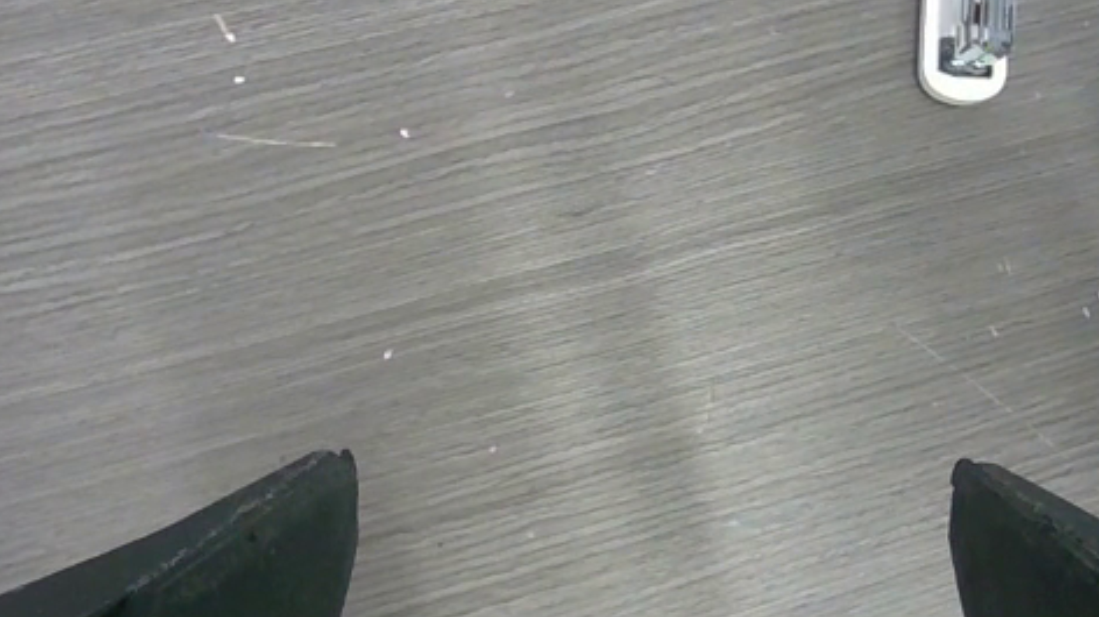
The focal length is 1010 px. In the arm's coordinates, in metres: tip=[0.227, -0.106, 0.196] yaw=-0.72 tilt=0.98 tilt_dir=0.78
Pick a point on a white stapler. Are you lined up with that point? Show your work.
White stapler: pixel (953, 24)
Going straight down, the gripper lands at: (599, 469)
Gap right in the picture ≈ 0.117 m
Gap up in the picture ≈ 0.149 m
Picture right, in the arm's axes = (cos(yaw), sin(yaw)) = (cos(-0.72), sin(-0.72)) = (0.752, -0.659)
Picture up, in the arm's axes = (-sin(yaw), cos(yaw)) = (0.659, 0.752)
Move = gap right × picture right + gap up × picture up = 0.117 × (0.752, -0.659) + 0.149 × (0.659, 0.752) = (0.186, 0.035) m
Target = tip + move = (0.227, -0.106) + (0.186, 0.035) = (0.413, -0.071) m
Length of the move = √(0.186² + 0.035²) = 0.189 m
Lined up (within 0.02 m)? 0.189 ≥ 0.02, so no
